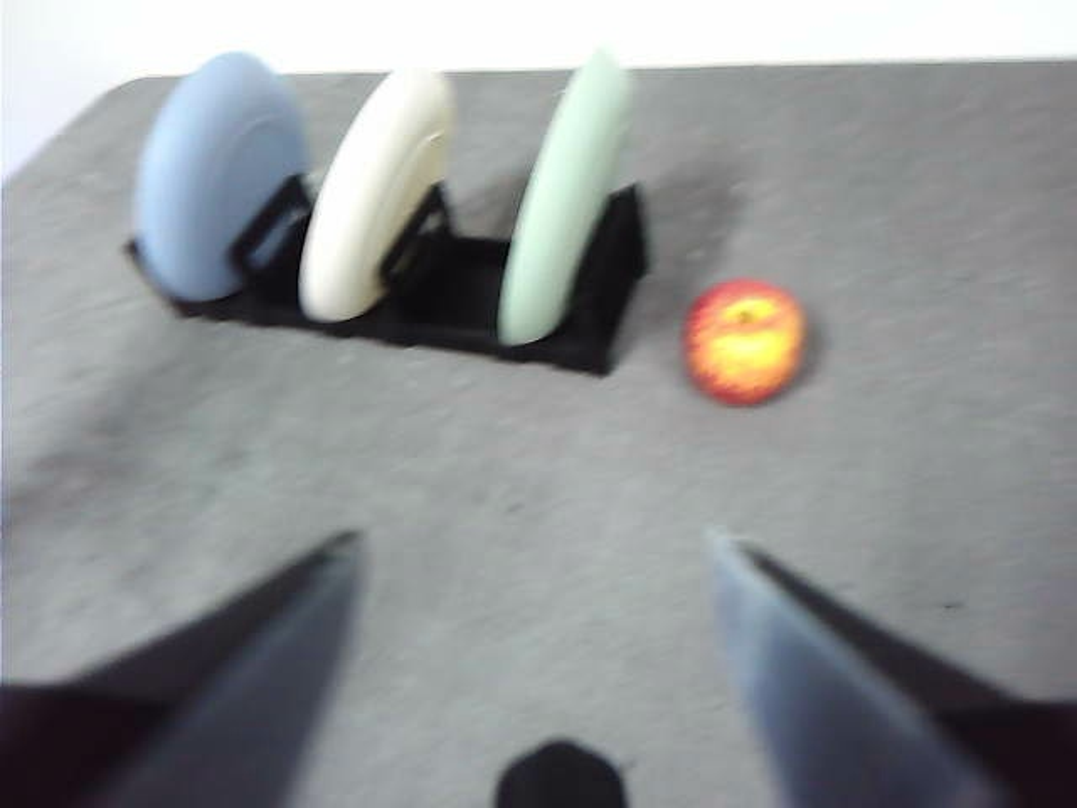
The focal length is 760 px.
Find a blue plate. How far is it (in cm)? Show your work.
Location: (226, 143)
Opposite edges: (154, 280), (272, 72)
Size in the image = √((272 - 154)² + (280 - 72)²) = 239 px
True size ≈ 17.7 cm
Depth = focal length × true size / size in the image = 760 × 17.7 / 239 = 56.3 cm
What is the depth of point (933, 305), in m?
0.508
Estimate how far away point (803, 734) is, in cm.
9.8
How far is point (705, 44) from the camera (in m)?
0.732
